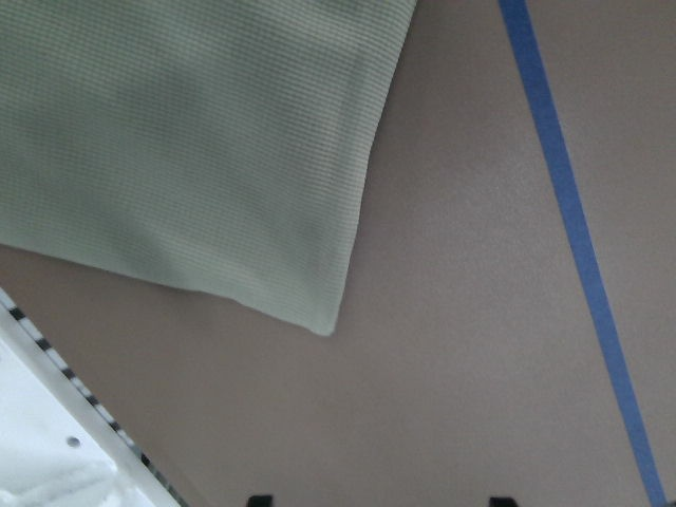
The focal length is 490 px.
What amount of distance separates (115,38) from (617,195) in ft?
0.745

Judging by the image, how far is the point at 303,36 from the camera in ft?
0.623

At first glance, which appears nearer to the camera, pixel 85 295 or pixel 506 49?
pixel 506 49

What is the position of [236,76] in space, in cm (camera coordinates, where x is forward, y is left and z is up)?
(19.5, 4.1, 7.0)

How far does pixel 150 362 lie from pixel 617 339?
0.246 m

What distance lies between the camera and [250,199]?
0.709 ft

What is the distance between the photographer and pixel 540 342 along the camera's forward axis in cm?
25.8

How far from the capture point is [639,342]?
26.1 centimetres

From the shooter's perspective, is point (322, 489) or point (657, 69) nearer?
point (657, 69)

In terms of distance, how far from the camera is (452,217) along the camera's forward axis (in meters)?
0.228

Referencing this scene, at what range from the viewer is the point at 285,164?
20.9 centimetres

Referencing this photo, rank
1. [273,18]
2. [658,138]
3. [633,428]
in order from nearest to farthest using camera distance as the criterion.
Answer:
[273,18] → [658,138] → [633,428]

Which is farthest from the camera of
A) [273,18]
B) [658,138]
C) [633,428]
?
[633,428]

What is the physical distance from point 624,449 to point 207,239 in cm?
27.0

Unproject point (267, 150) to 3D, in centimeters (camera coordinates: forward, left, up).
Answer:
(20.7, 3.0, 4.3)

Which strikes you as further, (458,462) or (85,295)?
(458,462)

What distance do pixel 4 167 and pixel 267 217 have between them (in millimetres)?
110

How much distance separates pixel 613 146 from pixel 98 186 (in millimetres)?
227

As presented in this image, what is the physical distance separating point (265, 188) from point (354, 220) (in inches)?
1.64

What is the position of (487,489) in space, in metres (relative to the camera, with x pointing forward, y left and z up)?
(0.298, -0.090, -0.145)

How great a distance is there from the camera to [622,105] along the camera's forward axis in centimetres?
21.2

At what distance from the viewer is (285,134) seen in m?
0.204

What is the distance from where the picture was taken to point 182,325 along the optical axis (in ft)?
0.803
